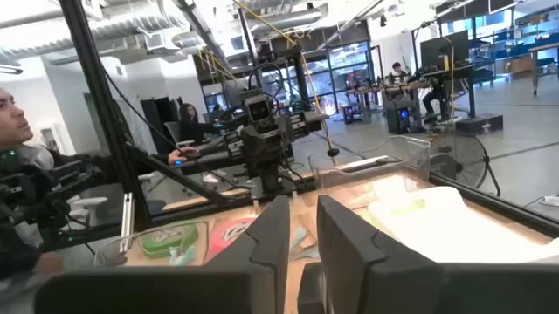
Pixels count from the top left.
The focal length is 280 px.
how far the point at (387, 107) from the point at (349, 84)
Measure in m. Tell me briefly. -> Straight line: 0.79 metres.
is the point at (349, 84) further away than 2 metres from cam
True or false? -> True.
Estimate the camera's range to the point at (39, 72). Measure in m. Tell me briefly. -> The camera is 3.47 metres from the point at (39, 72).
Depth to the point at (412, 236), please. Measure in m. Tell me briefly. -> I'd estimate 0.44 metres.
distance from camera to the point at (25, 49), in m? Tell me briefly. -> Estimated at 3.30 metres.
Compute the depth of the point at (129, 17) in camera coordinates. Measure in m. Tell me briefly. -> About 3.35 metres.
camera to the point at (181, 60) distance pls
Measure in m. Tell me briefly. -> About 4.62 metres.
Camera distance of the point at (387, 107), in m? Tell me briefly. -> The depth is 5.06 metres.
